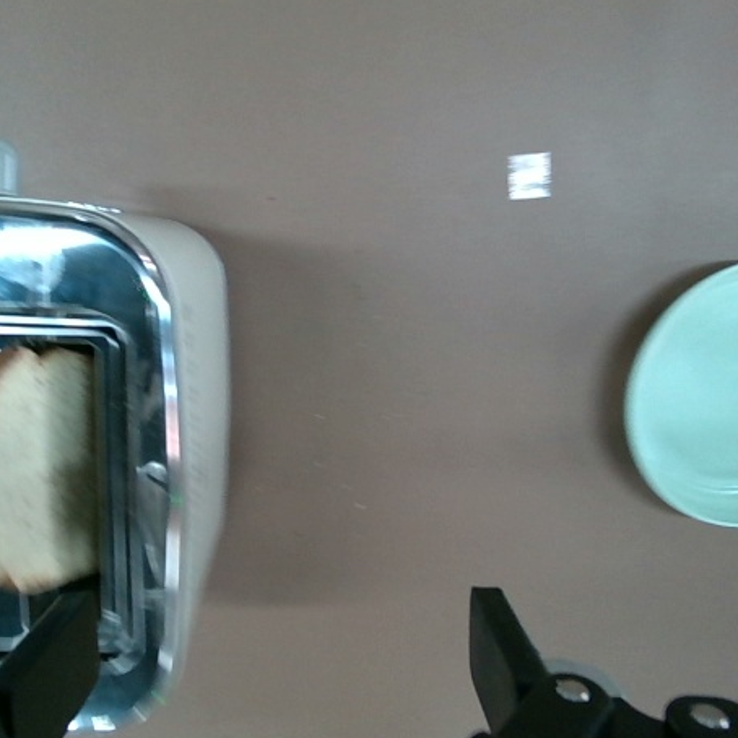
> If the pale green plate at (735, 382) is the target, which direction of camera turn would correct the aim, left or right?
right
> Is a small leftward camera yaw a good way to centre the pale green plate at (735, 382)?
no
